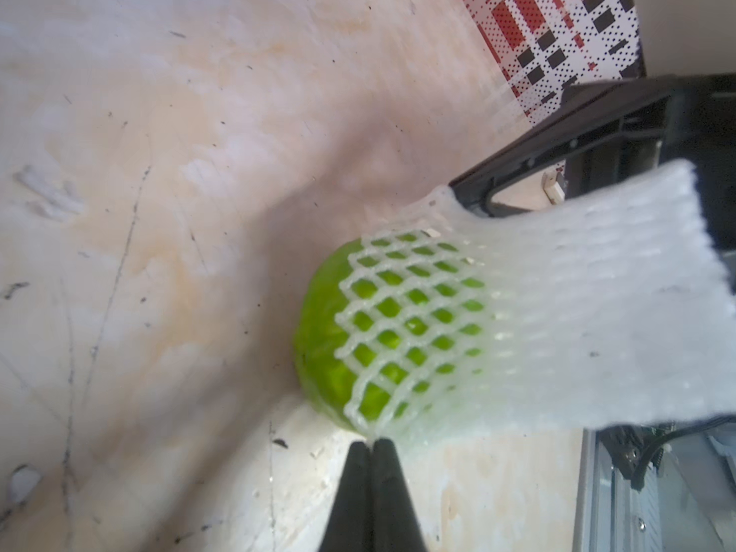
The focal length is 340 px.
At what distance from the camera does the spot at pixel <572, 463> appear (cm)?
~26.7 cm
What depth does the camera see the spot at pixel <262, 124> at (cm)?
~17.0 cm
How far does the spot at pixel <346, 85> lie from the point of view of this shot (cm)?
~22.8 cm
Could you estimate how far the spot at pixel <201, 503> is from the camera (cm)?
~10.7 cm
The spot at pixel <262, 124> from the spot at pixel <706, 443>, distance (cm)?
~80.4 cm
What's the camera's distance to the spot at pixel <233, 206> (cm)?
~14.5 cm
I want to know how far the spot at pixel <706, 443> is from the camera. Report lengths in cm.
~56.3 cm
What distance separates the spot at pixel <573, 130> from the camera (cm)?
~12.5 cm
